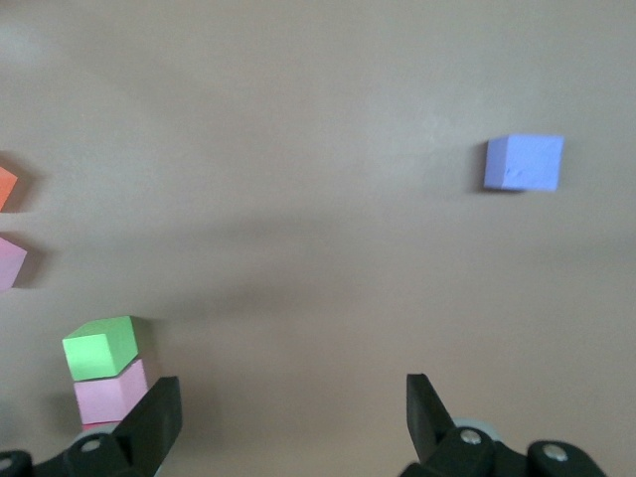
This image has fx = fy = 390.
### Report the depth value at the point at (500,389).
approximately 535 millimeters

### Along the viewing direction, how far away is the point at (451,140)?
approximately 484 millimeters

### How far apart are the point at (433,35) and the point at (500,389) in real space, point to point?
approximately 478 millimeters

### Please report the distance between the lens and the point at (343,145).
approximately 492 millimeters

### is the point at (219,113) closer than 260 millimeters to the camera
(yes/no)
no

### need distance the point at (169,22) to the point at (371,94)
approximately 269 millimeters

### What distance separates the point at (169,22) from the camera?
approximately 478 millimeters

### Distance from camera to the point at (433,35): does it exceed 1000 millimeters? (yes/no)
no

